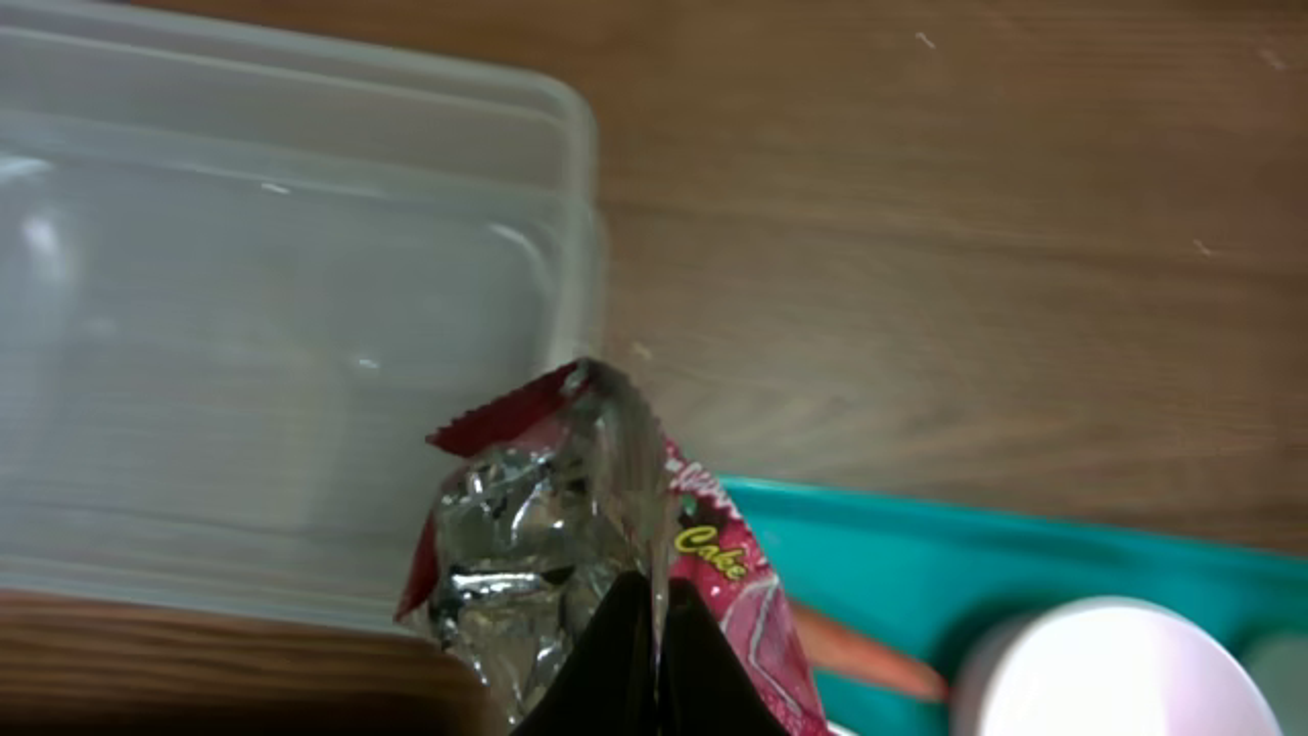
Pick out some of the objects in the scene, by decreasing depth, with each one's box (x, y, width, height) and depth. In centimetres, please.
1. clear plastic container: [0, 0, 601, 630], 31.0 cm
2. teal tray: [723, 476, 585, 260], 30.4 cm
3. white cup: [950, 597, 331, 139], 29.4 cm
4. orange carrot: [791, 601, 157, 100], 27.5 cm

